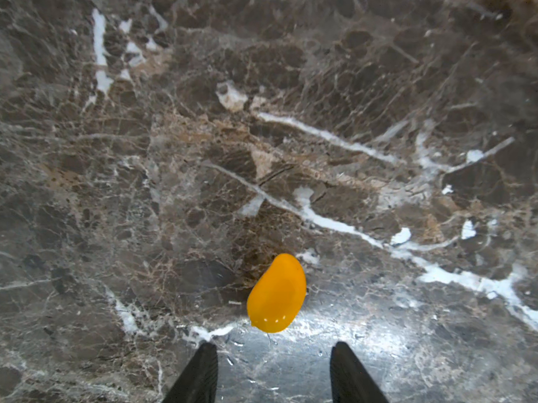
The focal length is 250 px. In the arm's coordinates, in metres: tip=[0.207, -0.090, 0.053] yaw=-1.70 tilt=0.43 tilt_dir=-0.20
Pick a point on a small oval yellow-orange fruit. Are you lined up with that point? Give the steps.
Small oval yellow-orange fruit: pixel (276, 298)
Going straight down, the gripper lands at: (268, 326)
Offset right in the picture ≈ 0.003 m
Offset up in the picture ≈ 0.014 m
Picture right, in the arm's axes = (cos(yaw), sin(yaw)) = (cos(-1.70), sin(-1.70)) = (-0.129, -0.992)
Picture up, in the arm's axes = (-sin(yaw), cos(yaw)) = (0.992, -0.129)
Move = offset right · picture right + offset up · picture up = 0.003 · (-0.129, -0.992) + 0.014 · (0.992, -0.129) = (0.014, -0.005) m
New position = tip + move = (0.207, -0.090) + (0.014, -0.005) = (0.221, -0.095) m
Distance to move = √(0.014² + (-0.005)²) = 0.015 m
Lined up (within 0.02 m)? 0.015 < 0.02, so yes
